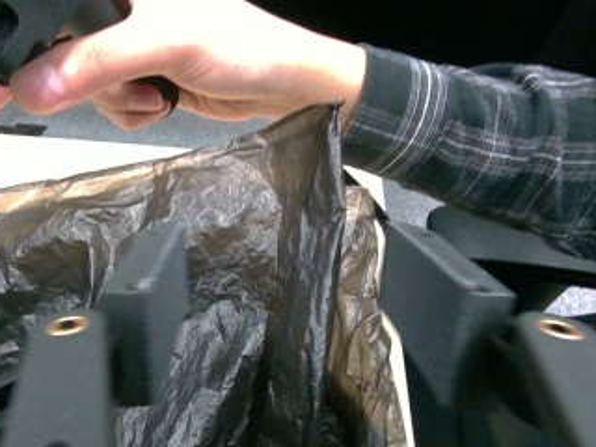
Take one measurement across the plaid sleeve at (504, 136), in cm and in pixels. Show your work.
Physical span: about 9.9 cm
Opposite edges: (487, 215), (521, 66)
Apparent span = sqrt((521 - 487)^2 + (215 - 66)^2) = 153 px
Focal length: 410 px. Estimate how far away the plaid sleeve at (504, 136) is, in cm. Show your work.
Depth = focal length * physical span / apparent span = 410 * 9.9 / 153 = 26.5 cm
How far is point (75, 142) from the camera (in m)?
0.538
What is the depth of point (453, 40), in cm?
124.8
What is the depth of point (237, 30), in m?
0.185
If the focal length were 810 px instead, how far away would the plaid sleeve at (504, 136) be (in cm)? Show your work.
Depth = focal length * physical span / apparent span = 810 * 9.9 / 153 = 52.4 cm
